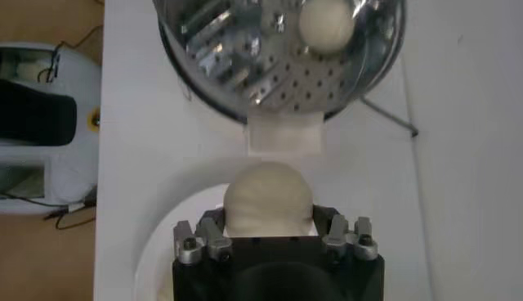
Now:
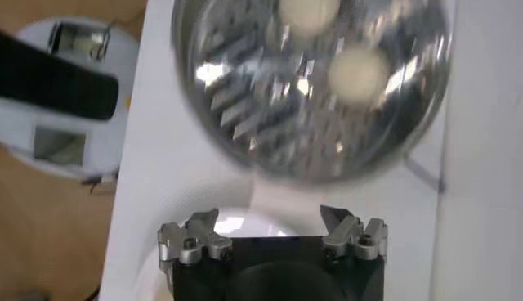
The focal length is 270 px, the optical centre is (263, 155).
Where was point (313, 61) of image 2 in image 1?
[283, 15]
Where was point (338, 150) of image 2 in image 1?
[322, 93]
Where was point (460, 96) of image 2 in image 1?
[411, 50]
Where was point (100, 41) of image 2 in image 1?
[48, 65]
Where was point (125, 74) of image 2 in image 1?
[83, 95]
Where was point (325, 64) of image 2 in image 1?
[294, 18]
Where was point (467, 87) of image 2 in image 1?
[415, 43]
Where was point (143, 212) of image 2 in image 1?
[132, 205]
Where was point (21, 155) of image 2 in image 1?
out of view
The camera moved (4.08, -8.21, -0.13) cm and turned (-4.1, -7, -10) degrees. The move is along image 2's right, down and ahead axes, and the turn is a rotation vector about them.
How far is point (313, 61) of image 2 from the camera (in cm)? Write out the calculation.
In image 1: (283, 15)
Lens distortion: small
With the camera's turn undone = (283, 15) rotated by (4.1, 7, 10) degrees = (346, -5)
Parallax in y = -5 - 61 = -66 px
Pixels from centre = -5 - 155 = -160 px
Depth = (focal length × move down - pixels from centre × move ahead) / parallax = (270 × (-8.21) - (-160) × (-0.13)) / (-66) = (-2216.7 - 20.8) / (-66) = -2237.5 / (-66) = 33.9 cm
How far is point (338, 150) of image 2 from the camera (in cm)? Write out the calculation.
In image 1: (322, 93)
Lens distortion: small
With the camera's turn undone = (322, 93) rotated by (4.1, 7, 10) degrees = (371, 84)
Parallax in y = 84 - 150 = -66 px
Pixels from centre = 84 - 155 = -71 px
Depth = (focal length × move down - pixels from centre × move ahead) / parallax = (270 × (-8.21) - (-71) × (-0.13)) / (-66) = (-2216.7 - 9.23) / (-66) = -2225.93 / (-66) = 33.7 cm
